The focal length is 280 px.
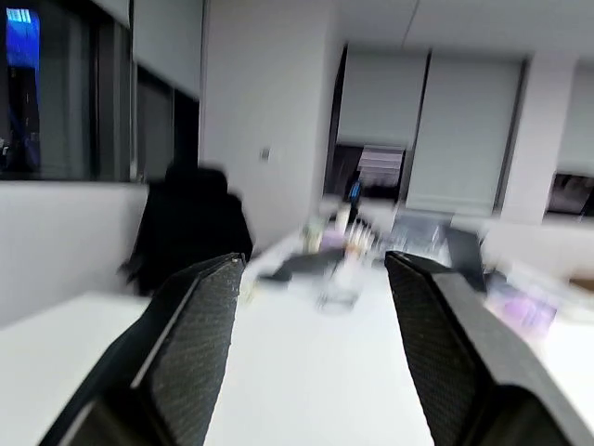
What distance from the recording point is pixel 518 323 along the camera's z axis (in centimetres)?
64.8

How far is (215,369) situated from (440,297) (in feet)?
0.204

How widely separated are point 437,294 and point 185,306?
2.31 inches

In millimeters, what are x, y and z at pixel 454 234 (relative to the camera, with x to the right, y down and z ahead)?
(519, -24, 995)

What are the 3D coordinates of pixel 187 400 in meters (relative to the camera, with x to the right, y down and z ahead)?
(-0.027, 0.035, 0.063)

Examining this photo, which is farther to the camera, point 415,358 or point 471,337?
point 415,358

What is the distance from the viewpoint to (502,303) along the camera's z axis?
67.6 centimetres

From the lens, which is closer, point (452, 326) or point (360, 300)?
point (452, 326)

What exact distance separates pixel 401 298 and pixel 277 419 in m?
0.331

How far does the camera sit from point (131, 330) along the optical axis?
0.198ft

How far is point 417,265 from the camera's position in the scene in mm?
79

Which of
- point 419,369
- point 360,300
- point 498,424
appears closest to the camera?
point 498,424

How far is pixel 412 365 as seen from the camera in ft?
0.261

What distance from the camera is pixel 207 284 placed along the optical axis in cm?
7.4

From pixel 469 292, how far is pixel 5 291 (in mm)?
1350

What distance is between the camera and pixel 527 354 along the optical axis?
0.173ft

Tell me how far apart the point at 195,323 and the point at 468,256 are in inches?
40.20

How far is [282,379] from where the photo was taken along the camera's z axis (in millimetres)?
414

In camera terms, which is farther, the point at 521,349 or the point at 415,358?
the point at 415,358

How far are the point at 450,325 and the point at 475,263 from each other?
954 millimetres

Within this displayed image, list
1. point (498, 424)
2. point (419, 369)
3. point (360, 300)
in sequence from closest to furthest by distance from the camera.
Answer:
point (498, 424) → point (419, 369) → point (360, 300)

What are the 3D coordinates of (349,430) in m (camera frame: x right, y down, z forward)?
(0.051, 0.226, 0.337)

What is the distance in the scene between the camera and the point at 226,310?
0.087 m
